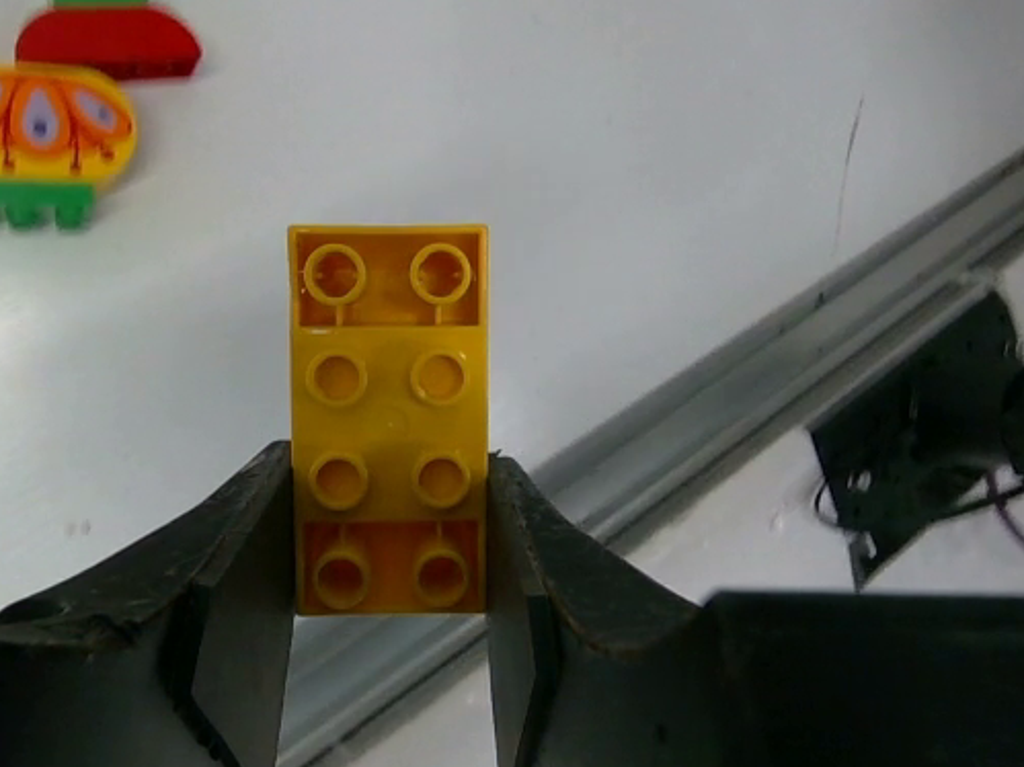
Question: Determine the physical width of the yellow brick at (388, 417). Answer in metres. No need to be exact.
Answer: Something like 0.03 m.

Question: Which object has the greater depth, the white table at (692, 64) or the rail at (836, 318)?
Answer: The rail is the more distant one.

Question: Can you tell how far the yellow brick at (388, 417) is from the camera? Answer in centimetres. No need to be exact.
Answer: I'd estimate 13 cm.

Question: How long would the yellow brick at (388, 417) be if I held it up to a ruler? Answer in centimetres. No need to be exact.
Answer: It measures roughly 6 cm.

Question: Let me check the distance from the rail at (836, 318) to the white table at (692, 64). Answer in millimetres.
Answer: Approximately 192 mm.

